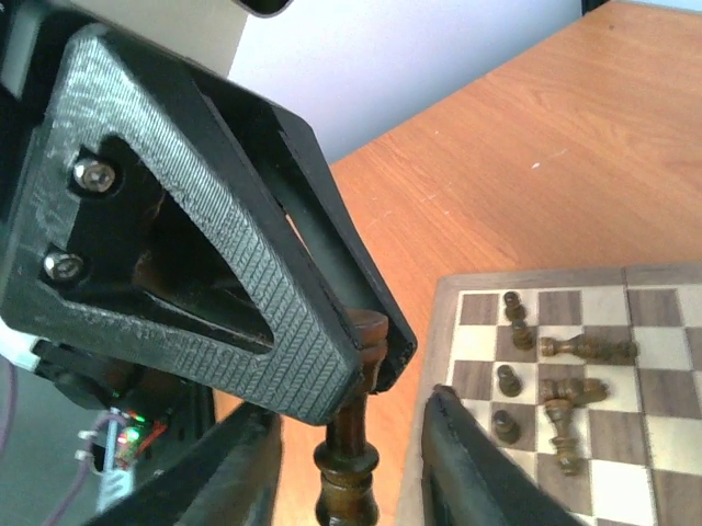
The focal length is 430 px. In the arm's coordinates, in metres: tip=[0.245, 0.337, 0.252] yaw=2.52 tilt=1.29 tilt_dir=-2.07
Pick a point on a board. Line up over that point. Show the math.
Board: pixel (658, 330)
Spot straight below the gripper: (357, 407)
Gap right in the image ≈ 0.127 m
Gap up in the image ≈ 0.123 m
Image right, in the arm's axes = (cos(yaw), sin(yaw)) = (cos(2.52), sin(2.52)) = (-0.813, 0.582)
Image up, in the arm's axes = (-sin(yaw), cos(yaw)) = (-0.582, -0.813)
Move = gap right × image right + gap up × image up = 0.127 × (-0.813, 0.582) + 0.123 × (-0.582, -0.813) = (-0.175, -0.026) m
Target = tip + move = (0.245, 0.337) + (-0.175, -0.026) = (0.070, 0.311) m
Distance to move = √((-0.175)² + (-0.026)²) = 0.177 m
Lined up before the move (within 0.02 m)? 0.177 ≥ 0.02, so no
